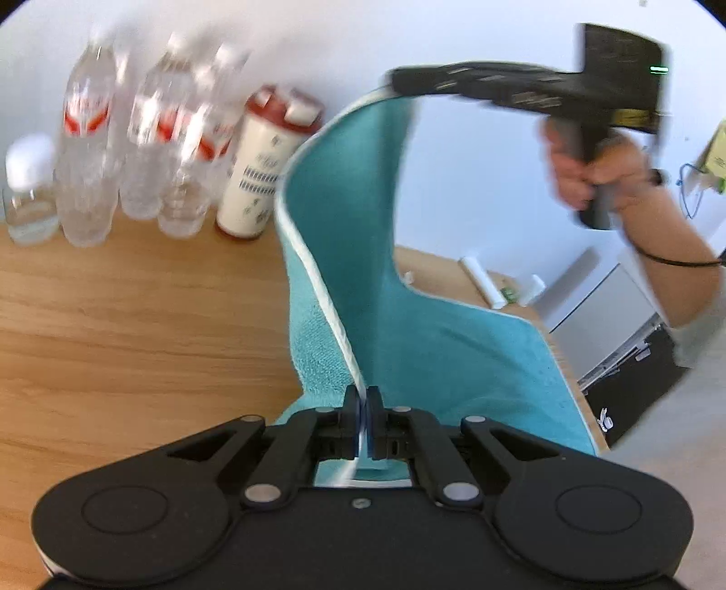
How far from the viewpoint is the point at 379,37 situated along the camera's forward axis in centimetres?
30.3

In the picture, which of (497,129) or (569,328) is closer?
(497,129)

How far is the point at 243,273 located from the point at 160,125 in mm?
185

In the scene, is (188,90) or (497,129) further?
(497,129)

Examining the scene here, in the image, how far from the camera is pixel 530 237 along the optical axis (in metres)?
0.68

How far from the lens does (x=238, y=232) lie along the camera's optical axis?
362 mm

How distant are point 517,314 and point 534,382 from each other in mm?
169

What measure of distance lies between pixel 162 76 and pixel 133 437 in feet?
1.07

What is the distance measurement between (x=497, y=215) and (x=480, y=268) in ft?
0.37

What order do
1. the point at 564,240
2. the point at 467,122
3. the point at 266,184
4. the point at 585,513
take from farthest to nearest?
1. the point at 564,240
2. the point at 467,122
3. the point at 266,184
4. the point at 585,513

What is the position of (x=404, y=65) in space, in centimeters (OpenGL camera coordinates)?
(5.1, 29.7, -33.8)

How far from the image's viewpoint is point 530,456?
0.07m

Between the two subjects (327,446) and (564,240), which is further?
(564,240)

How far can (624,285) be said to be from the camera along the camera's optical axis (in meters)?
0.70

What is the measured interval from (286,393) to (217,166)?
23.7cm

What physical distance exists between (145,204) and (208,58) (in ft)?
0.57

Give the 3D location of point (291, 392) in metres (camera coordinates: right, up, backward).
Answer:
(-0.061, -0.071, -0.274)

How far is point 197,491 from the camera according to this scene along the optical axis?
51 millimetres

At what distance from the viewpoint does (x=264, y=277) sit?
1.132 feet

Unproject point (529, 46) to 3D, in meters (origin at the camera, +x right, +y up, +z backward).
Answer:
(0.236, 0.372, -0.332)

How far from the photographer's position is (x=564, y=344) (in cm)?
83.5

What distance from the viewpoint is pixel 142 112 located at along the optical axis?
0.25 m

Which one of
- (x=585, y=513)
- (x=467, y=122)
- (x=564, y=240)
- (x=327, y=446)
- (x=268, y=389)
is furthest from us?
(x=564, y=240)
